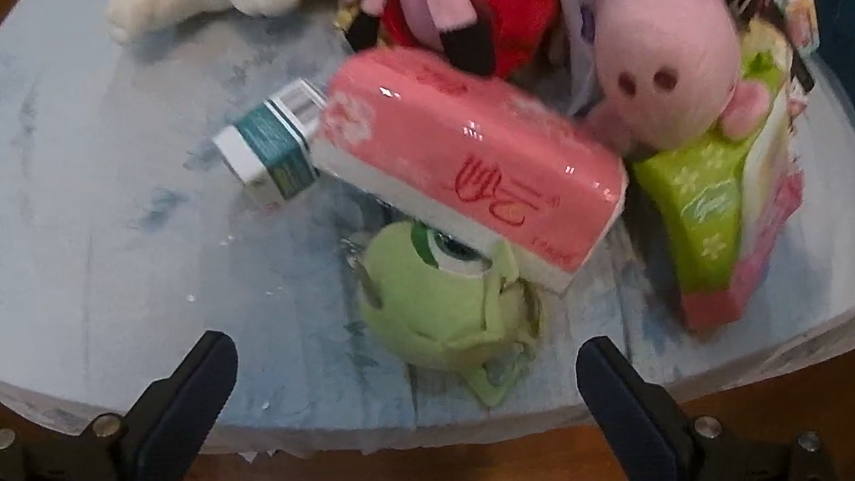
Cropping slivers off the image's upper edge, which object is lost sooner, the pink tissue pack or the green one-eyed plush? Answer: the pink tissue pack
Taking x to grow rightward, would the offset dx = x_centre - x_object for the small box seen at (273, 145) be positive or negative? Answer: positive
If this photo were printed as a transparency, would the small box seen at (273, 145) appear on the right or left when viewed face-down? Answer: right
